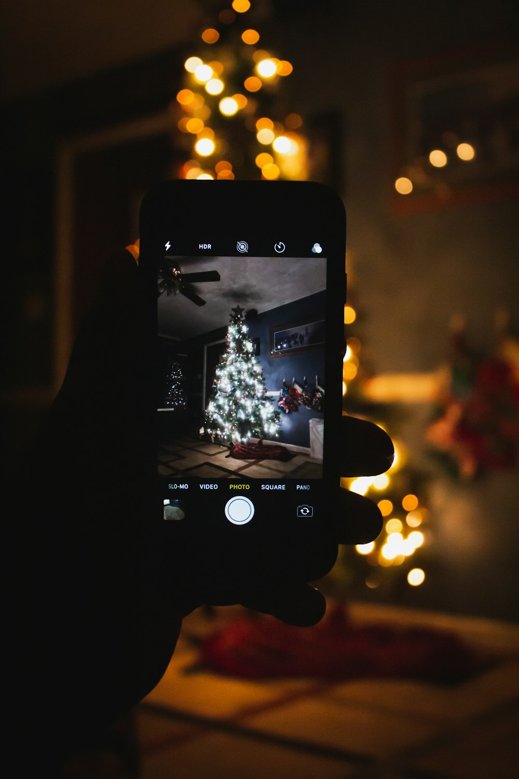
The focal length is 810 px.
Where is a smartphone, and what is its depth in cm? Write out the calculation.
Position in the image: (245, 351)
Endpoints: (242, 183), (251, 535)
Size in pixels = sqrt((251 - 242)**2 + (535 - 183)**2) = 352 px
Actual size ~ 12.1 cm
Depth = focal length * actual size / size in pixels = 810 * 12.1 / 352 = 27.8 cm
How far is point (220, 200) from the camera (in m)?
0.28
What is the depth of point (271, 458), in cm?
28.0
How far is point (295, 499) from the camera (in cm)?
28.1
